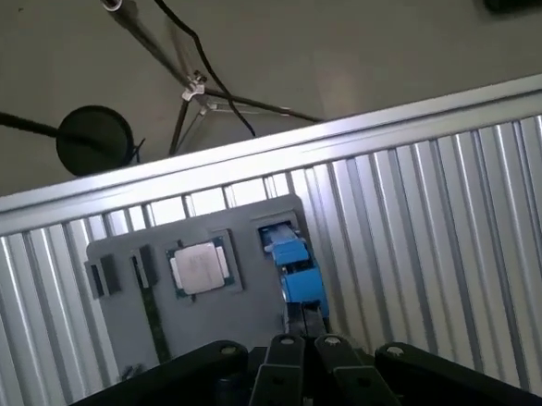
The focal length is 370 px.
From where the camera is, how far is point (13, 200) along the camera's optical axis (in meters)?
0.344

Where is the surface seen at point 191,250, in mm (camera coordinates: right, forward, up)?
(-71, 329, -42)

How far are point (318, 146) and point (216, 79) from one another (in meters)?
0.830

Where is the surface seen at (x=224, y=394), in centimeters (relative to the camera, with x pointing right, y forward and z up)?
(-1.3, 10.0, -5.3)

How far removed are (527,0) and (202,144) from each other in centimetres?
109.6

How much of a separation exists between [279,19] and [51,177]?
2.809 feet

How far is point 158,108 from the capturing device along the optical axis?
43.92 inches

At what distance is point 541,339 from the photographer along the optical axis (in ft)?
1.141

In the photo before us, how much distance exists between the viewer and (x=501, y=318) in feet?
1.141

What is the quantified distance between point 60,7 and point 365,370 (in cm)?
139.7

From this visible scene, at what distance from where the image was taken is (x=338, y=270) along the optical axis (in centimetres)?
34.8

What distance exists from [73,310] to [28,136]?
1.007 m

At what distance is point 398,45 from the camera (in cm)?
114.5

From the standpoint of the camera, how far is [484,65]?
45.18 inches

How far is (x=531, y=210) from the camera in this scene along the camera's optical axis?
351 mm

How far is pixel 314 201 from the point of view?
0.351m

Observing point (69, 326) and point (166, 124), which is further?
point (166, 124)

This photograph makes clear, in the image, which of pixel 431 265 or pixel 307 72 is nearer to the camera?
pixel 431 265

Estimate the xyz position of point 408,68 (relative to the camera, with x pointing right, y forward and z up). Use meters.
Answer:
(0.430, 1.145, 0.421)

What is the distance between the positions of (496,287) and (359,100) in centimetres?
88.8

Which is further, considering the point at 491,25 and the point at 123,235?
the point at 491,25
